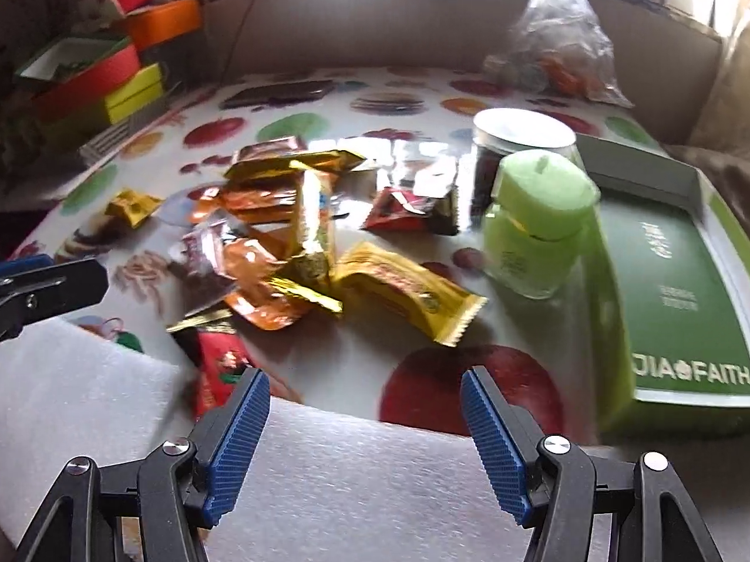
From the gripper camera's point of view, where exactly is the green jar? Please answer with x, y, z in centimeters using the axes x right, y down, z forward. [8.1, -3.6, 14.3]
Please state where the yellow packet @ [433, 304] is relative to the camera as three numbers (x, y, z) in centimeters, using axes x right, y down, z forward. [3.4, 1.2, 16.8]
